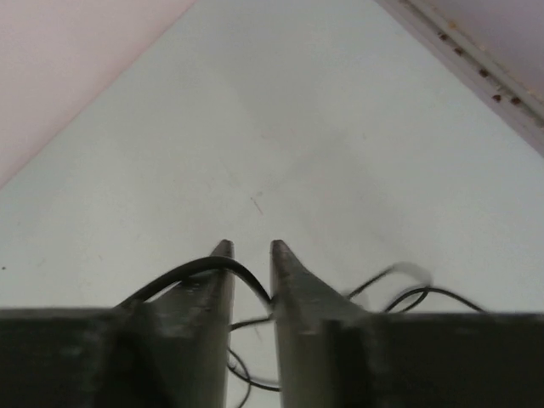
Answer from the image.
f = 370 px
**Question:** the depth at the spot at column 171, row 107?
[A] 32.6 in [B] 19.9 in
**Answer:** B

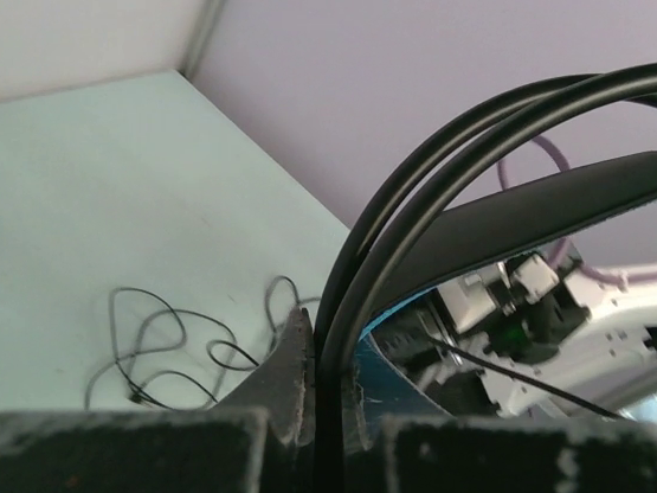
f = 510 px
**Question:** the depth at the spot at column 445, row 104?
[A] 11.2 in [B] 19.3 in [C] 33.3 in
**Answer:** C

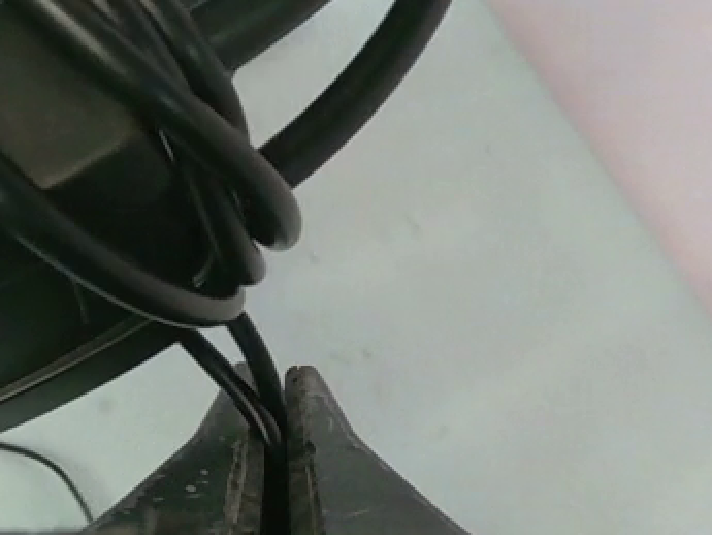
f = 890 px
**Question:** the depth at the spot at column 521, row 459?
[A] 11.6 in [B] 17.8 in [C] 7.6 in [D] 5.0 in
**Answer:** B

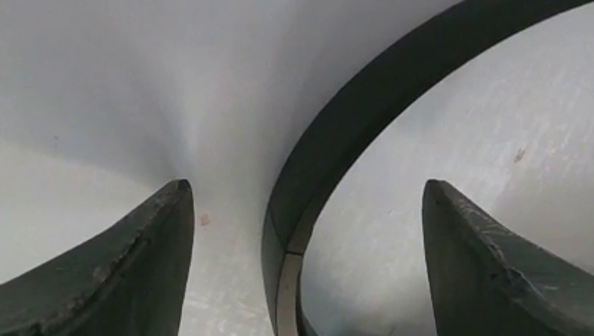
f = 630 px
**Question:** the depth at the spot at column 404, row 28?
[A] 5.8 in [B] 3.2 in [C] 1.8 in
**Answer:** A

